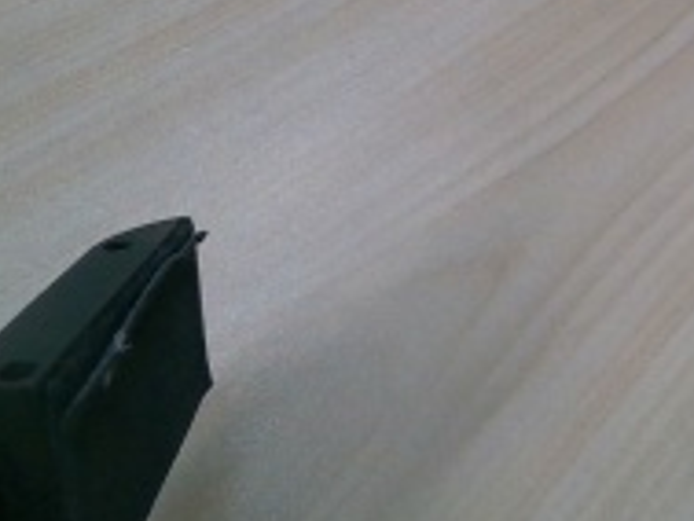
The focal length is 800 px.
The image puts the point at <684, 122> at a depth of 0.165 meters.
Measured from the camera, the point at <225, 166> sits behind the point at <82, 486> by 0.074 meters.
The depth gap between the point at <501, 493> and the farther point at <284, 82> is 0.023 meters.
Looking through the camera, the point at <115, 416> is about 0.078 meters away.
The range from the camera to the point at <38, 475> is 0.069 meters.
